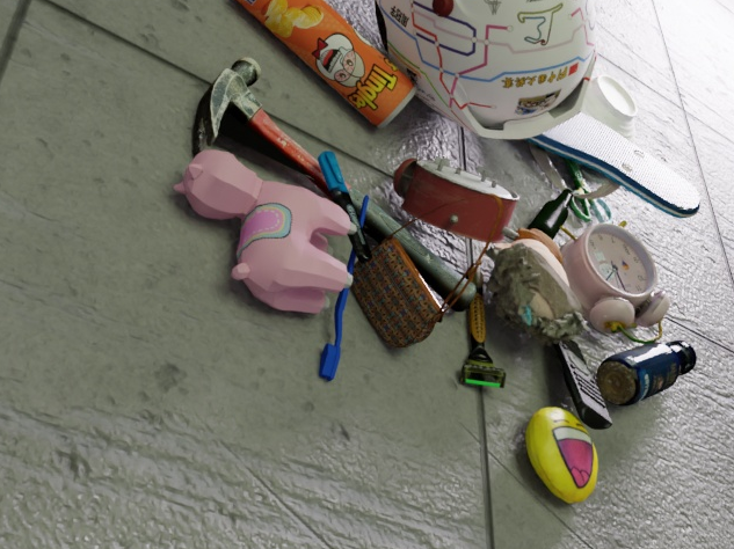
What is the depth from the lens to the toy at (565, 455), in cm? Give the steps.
Edges: (539, 409), (586, 498)
Physical size across the line of sight ≈ 9.6 cm
Size in pixels = √((586 - 539)² + (498 - 409)²) = 101 px
Focal length ≈ 1060 px
Distance from the camera = focal length × physical size / size in pixels = 1060 × 9.6 / 101 = 100.8 cm
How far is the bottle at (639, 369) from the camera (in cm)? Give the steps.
Edges: (599, 390), (694, 350)
Physical size across the line of sight ≈ 11.5 cm
Size in pixels = √((694 - 599)² + (390 - 350)²) = 103 px
Distance from the camera = focal length × physical size / size in pixels = 1060 × 11.5 / 103 = 118.3 cm
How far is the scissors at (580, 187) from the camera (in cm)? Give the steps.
Edges: (564, 160), (607, 221)
Physical size across the line of sight ≈ 9.7 cm
Size in pixels = √((607 - 564)² + (221 - 160)²) = 75 px
Distance from the camera = focal length × physical size / size in pixels = 1060 × 9.7 / 75 = 137.1 cm
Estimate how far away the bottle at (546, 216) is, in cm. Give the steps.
Edges: (570, 189), (541, 231)
Physical size across the line of sight ≈ 6.0 cm
Size in pixels = √((570 - 541)² + (231 - 189)²) = 51 px
Distance from the camera = focal length × physical size / size in pixels = 1060 × 6.0 / 51 = 124.7 cm
